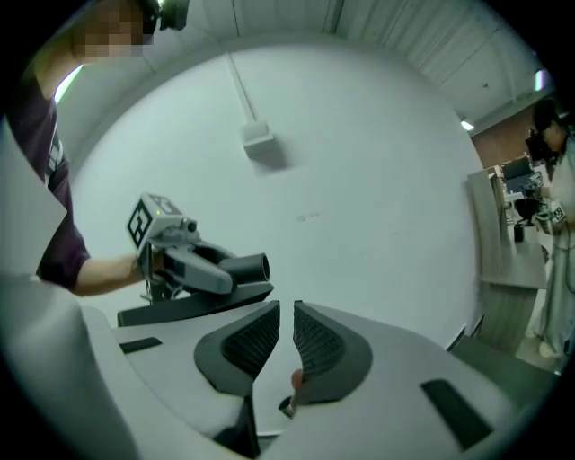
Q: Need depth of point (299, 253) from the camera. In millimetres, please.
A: 359 mm
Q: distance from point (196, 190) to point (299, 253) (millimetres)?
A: 356 mm
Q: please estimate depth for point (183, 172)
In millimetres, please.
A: 351 mm
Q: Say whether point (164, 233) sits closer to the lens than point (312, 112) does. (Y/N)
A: Y
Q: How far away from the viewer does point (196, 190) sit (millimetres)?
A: 351 mm
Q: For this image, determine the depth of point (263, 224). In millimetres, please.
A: 357 mm
